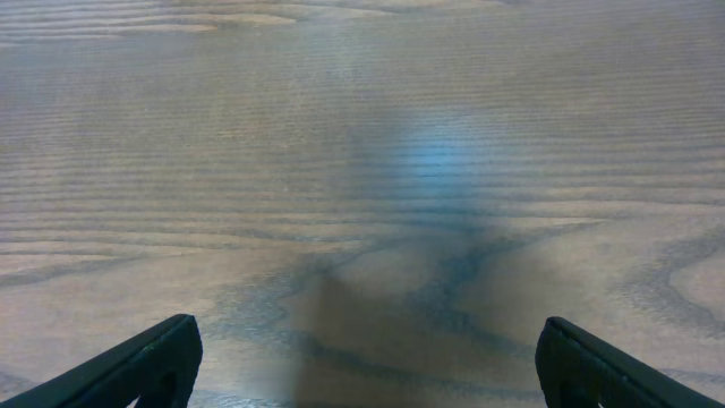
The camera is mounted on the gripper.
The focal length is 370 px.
Prompt: Please report the distance between the lens and the spot at pixel (x=465, y=51).
(A) 0.258 m
(B) 0.132 m
(C) 0.068 m
Response: A

Prompt: Where along the depth axis is the spot at pixel (x=616, y=87), counting from the camera?
(A) 0.237 m
(B) 0.978 m
(C) 0.482 m
(D) 0.117 m
Response: A

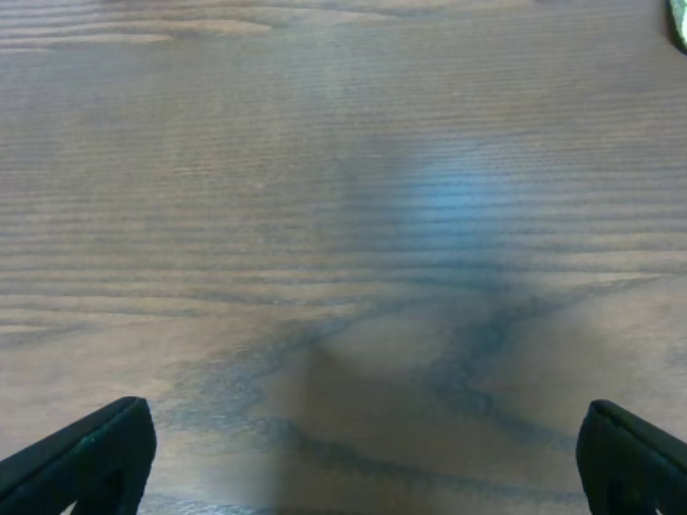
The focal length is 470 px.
Prompt: Please report the distance between the lens and the spot at pixel (x=234, y=172).
(A) 0.242 m
(B) 0.152 m
Response: A

Prompt: Where along the depth axis is the spot at pixel (x=461, y=129), counting from the camera?
(A) 0.450 m
(B) 0.849 m
(C) 0.239 m
Response: C

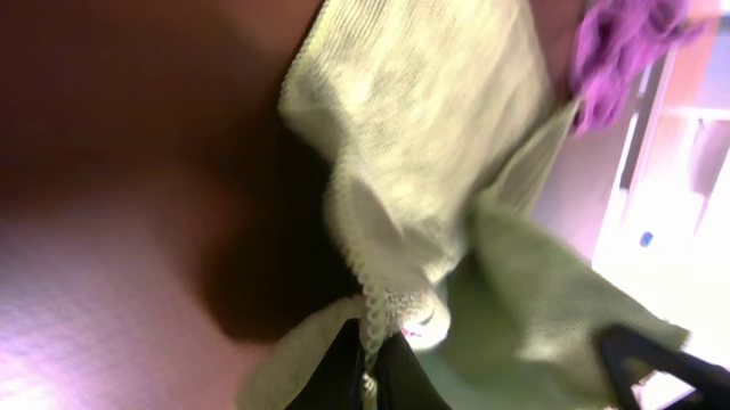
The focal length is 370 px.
Prompt: Please report the distance between the lens and the spot at pixel (x=265, y=235).
(A) 0.066 m
(B) 0.032 m
(C) 0.138 m
Response: C

Prompt: Where along the depth axis is the spot at pixel (x=64, y=227), counting from the camera?
(A) 0.234 m
(B) 0.093 m
(C) 0.058 m
(D) 0.147 m
Response: B

